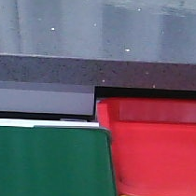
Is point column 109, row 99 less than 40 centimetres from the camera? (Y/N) N
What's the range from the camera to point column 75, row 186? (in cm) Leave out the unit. 36.2
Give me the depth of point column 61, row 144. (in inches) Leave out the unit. 16.8
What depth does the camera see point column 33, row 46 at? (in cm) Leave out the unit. 65.0
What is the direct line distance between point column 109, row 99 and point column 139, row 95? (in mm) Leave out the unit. 43
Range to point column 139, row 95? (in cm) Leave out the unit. 64.9
